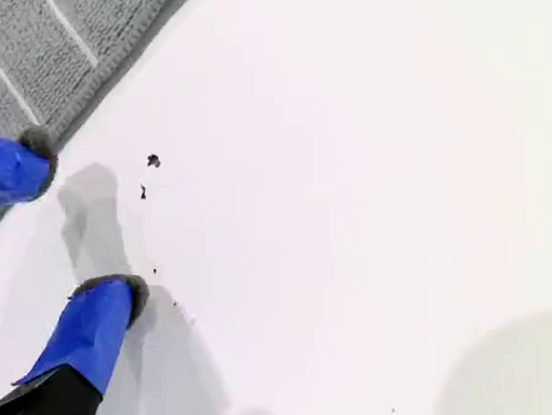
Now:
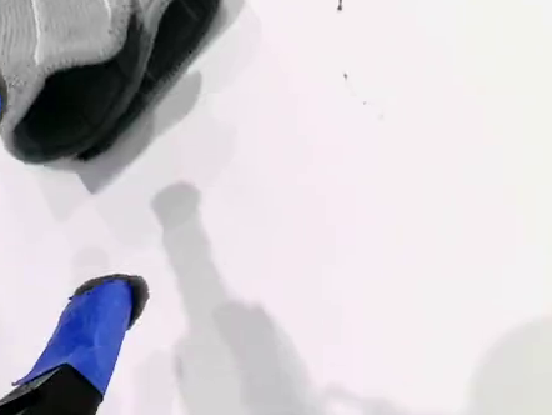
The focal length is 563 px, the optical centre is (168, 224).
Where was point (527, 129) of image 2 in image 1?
[356, 328]
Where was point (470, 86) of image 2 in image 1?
[296, 276]
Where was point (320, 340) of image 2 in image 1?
out of view
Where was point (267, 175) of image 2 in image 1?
hidden
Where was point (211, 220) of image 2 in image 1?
hidden
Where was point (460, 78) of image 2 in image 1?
[286, 266]
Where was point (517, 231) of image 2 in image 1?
out of view
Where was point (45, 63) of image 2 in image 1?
moved
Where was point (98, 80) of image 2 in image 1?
moved
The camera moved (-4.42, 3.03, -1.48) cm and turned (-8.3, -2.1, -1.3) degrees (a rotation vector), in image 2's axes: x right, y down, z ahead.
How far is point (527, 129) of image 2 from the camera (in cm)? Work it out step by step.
Match in image 1: (356, 328)
Lens distortion: small
With the camera's turn undone = (356, 328) rotated by (8.3, 2.1, 1.3) degrees = (374, 251)
Parallax in x = 374 - 527 = -153 px
Pixels from centre = 374 - 168 = 206 px
Depth = (focal length × move right - pixels from centre × move ahead) / parallax = (563 × (-4.42) - 206 × (-1.48)) / (-153) = (-2488.46 - (-304.88)) / (-153) = -2183.58 / (-153) = 14.3 cm
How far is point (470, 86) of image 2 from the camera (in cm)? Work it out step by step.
Match in image 1: (296, 276)
Lens distortion: small
With the camera's turn undone = (296, 276) rotated by (8.3, 2.1, 1.3) degrees = (317, 198)
Parallax in x = 317 - 470 = -153 px
Pixels from centre = 317 - 168 = 149 px
Depth = (focal length × move right - pixels from centre × move ahead) / parallax = (563 × (-4.42) - 149 × (-1.48)) / (-153) = (-2488.46 - (-220.52)) / (-153) = -2267.94 / (-153) = 14.8 cm
